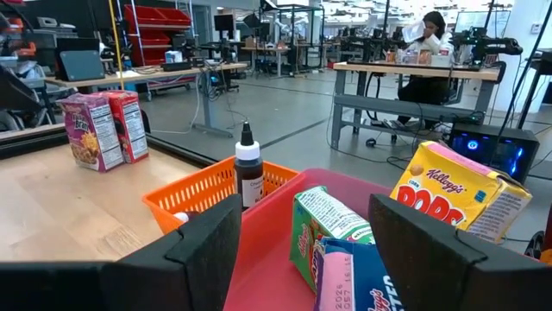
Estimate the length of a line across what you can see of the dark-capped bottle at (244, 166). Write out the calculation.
Actual size ≈ 3.1 cm
Edge pixels: (234, 167), (262, 165)
Apparent size = √((262 − 234)² + (167 − 165)²) = 28 px
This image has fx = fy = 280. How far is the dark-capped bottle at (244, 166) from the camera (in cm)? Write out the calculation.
Depth = focal length × actual size / apparent size = 280 × 3.1 / 28 = 31.0 cm
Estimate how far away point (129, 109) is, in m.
0.470
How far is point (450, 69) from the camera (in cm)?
215.5
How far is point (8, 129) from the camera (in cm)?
171.7
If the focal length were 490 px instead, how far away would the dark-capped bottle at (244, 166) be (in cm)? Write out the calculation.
Depth = focal length × actual size / apparent size = 490 × 3.1 / 28 = 54.2 cm
